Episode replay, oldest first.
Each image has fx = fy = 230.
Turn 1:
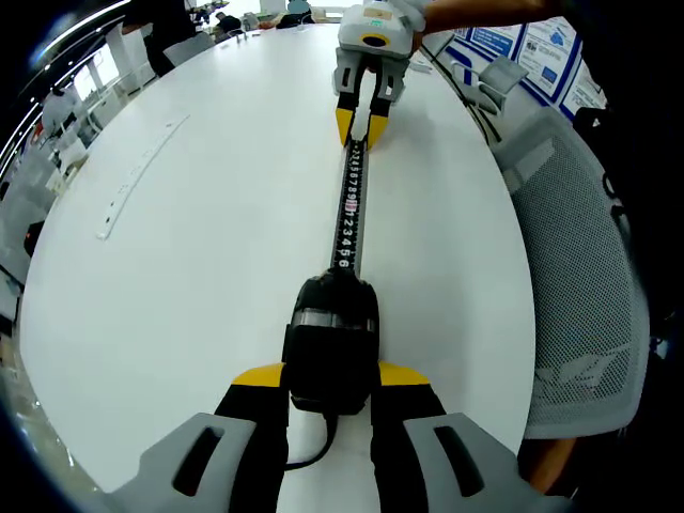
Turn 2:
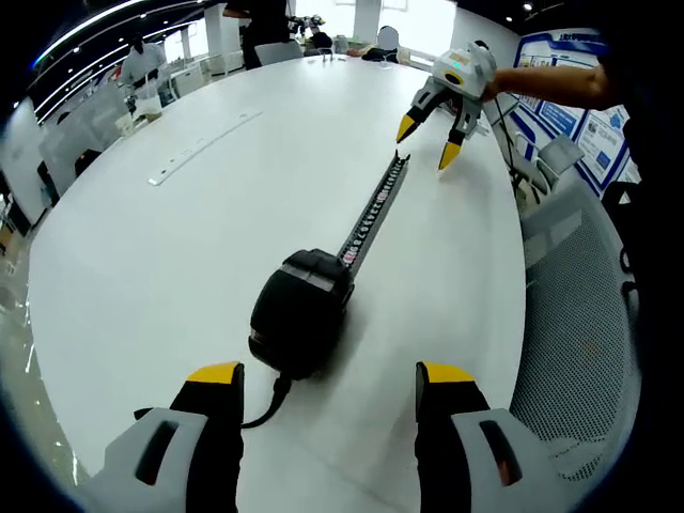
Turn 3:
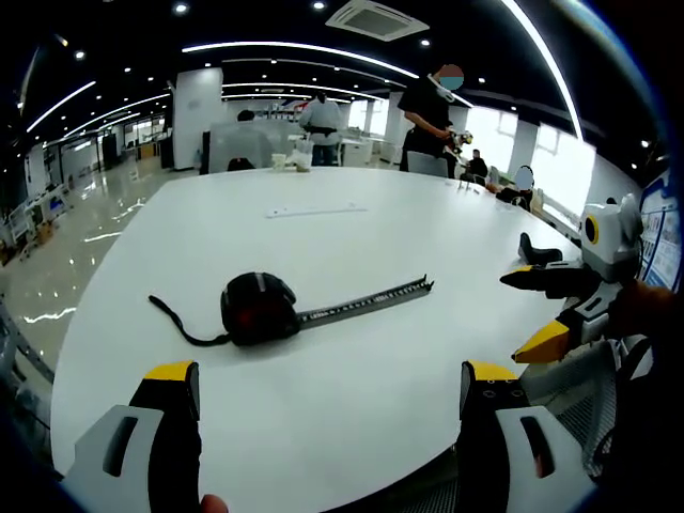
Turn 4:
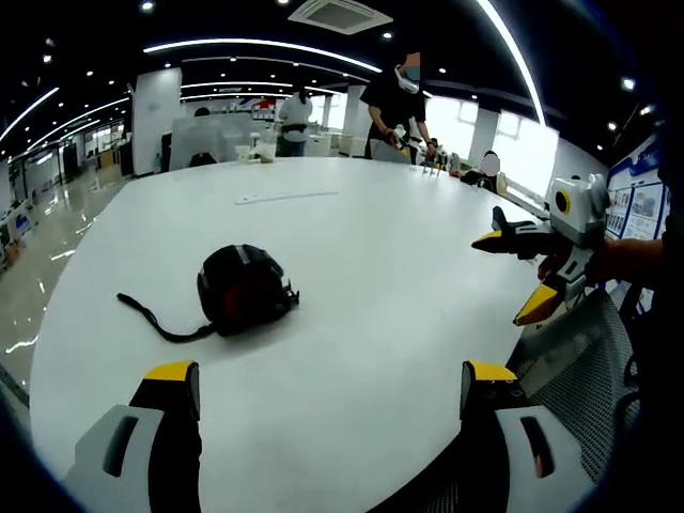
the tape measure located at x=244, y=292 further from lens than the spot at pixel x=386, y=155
No.
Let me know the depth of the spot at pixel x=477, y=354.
About 0.229 meters.
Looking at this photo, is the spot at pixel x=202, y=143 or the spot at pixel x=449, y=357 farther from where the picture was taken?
The spot at pixel x=202, y=143.
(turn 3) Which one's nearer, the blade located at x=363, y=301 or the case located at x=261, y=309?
The case.
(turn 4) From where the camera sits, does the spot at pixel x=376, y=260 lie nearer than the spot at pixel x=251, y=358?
No.
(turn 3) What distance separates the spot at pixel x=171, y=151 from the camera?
About 4.019 meters.
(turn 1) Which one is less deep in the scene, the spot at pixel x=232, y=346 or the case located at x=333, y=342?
The case located at x=333, y=342.
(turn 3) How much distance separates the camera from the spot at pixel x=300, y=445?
About 0.167 meters.
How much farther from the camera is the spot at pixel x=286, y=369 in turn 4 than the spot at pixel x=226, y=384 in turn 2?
0.119 meters.
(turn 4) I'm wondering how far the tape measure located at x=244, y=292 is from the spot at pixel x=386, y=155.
About 1.609 meters.
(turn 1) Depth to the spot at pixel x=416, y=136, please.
About 0.289 meters.
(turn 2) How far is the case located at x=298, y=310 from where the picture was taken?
About 0.115 meters.
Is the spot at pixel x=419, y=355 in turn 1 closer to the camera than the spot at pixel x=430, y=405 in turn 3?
Yes.
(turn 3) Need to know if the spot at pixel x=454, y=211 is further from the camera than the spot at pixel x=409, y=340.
Yes.
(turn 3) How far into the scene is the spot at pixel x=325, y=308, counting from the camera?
About 0.321 meters.
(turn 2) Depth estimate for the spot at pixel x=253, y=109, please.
About 0.453 meters.
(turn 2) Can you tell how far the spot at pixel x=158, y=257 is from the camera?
About 0.217 meters.
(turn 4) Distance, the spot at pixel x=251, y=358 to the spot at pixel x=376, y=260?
About 0.254 meters.
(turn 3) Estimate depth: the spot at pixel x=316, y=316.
About 0.301 meters.
